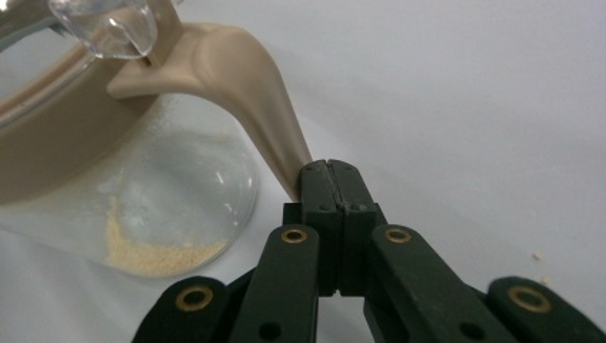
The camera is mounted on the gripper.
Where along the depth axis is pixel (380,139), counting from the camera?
5.8 inches
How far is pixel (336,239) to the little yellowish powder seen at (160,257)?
3.8 inches
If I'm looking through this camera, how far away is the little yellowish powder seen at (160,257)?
5.4 inches
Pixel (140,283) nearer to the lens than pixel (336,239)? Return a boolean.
false
